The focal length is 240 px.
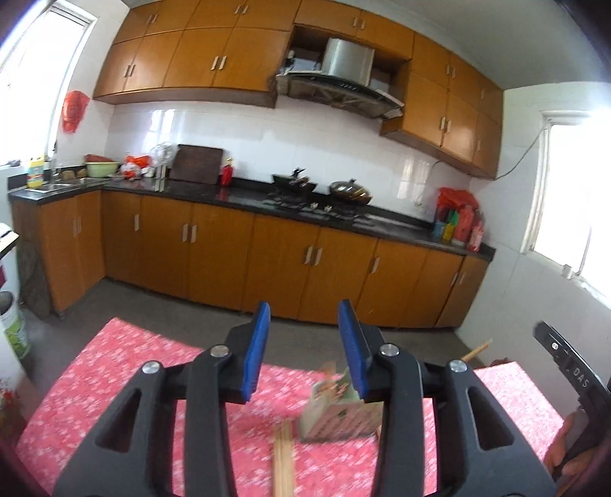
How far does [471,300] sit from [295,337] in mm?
1578

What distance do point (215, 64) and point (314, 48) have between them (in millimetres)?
848

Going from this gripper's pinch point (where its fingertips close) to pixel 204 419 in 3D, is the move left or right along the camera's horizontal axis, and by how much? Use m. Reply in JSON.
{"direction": "left", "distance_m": 0.028}

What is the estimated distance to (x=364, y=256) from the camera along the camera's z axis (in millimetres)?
1453

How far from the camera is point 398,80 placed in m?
1.421

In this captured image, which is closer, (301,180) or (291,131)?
(301,180)

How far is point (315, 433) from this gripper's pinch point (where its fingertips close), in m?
0.270

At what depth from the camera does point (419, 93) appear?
130.9cm

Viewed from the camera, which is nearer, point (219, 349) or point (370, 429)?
point (219, 349)

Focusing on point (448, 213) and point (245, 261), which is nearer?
point (245, 261)

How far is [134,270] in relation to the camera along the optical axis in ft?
4.432

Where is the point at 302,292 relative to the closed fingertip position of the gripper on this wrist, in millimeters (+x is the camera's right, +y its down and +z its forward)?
(-12, 243, 1373)

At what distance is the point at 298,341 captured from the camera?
1427 mm

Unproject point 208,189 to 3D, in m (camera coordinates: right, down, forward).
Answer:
(-0.670, -0.421, 1.503)

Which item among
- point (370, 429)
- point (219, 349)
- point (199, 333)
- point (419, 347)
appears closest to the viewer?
point (219, 349)

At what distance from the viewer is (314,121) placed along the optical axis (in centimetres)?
168.2

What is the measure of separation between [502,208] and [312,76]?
1.866 meters

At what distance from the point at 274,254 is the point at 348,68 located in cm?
141.0

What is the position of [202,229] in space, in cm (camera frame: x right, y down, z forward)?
(-60.9, -11.9, 130.4)

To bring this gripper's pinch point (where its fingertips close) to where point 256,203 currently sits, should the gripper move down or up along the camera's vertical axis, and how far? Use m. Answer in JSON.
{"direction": "up", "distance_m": 0.313}

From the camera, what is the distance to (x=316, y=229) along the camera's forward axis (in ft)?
4.495

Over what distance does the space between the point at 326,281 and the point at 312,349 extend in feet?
1.454

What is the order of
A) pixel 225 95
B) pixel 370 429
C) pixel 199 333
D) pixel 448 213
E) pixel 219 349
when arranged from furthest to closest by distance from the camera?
pixel 448 213 → pixel 225 95 → pixel 199 333 → pixel 370 429 → pixel 219 349

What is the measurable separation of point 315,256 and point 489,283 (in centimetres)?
156.4

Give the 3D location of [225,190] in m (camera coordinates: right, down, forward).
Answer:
(-0.555, -0.416, 1.558)

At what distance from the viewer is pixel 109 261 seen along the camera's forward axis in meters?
1.311

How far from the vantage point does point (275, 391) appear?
0.368 meters
